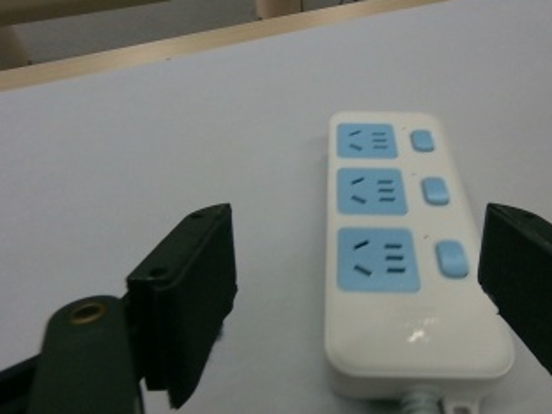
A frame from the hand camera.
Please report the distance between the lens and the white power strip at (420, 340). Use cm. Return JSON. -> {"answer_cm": 14.9}
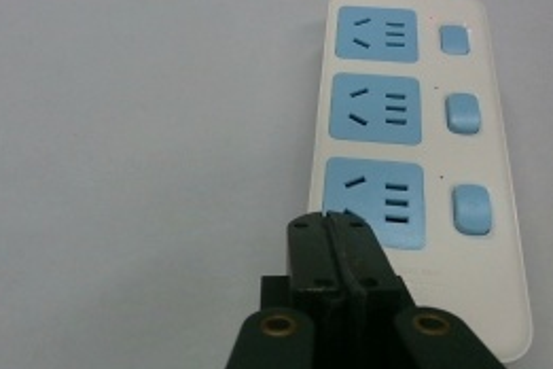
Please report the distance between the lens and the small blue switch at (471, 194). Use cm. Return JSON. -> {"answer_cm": 16.2}
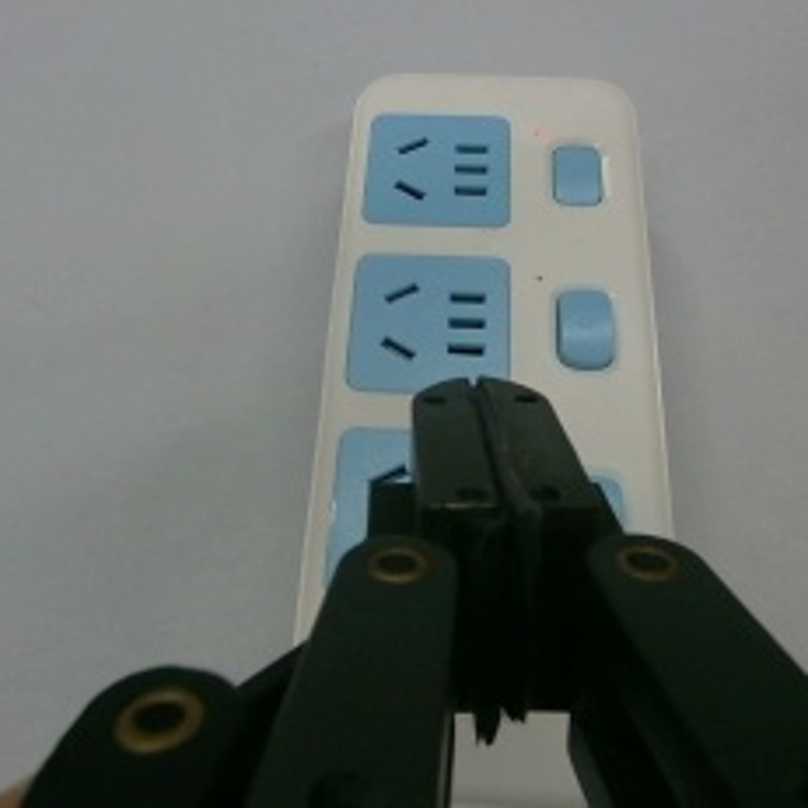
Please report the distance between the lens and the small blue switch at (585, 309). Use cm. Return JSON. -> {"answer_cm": 16.6}
